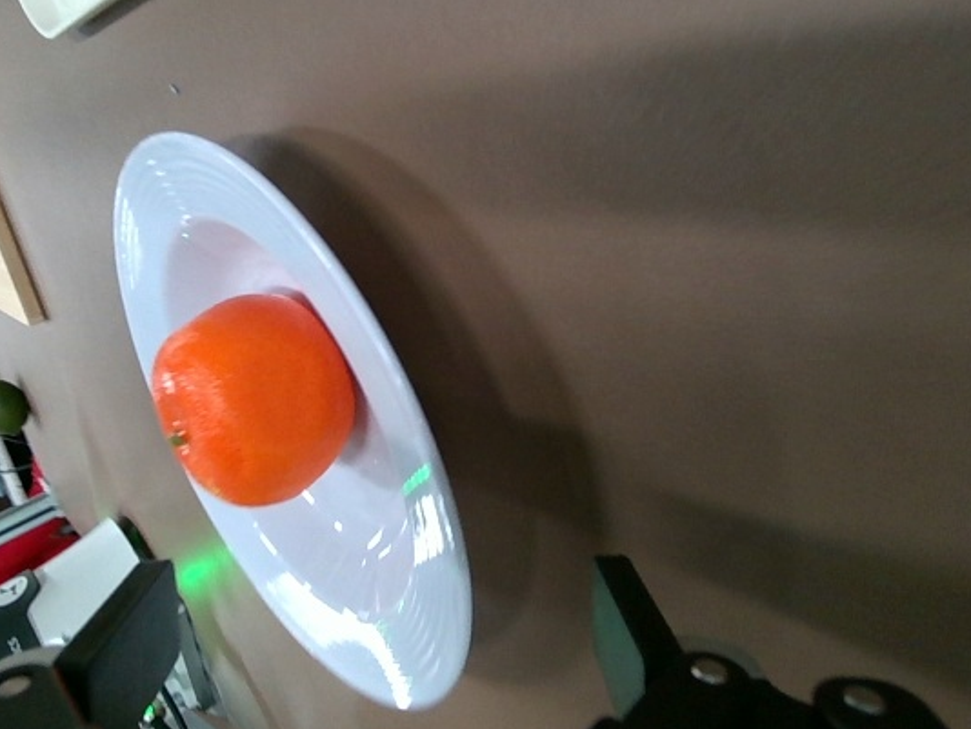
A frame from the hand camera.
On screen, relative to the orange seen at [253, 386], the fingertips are lower.
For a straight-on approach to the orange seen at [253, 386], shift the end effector 4.4cm to the left and 3.0cm up.
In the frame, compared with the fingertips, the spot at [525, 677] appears lower.
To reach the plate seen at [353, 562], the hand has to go left.
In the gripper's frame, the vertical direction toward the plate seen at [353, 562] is down.
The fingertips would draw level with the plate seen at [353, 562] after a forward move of 9.8cm.
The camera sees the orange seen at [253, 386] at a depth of 21.7cm.
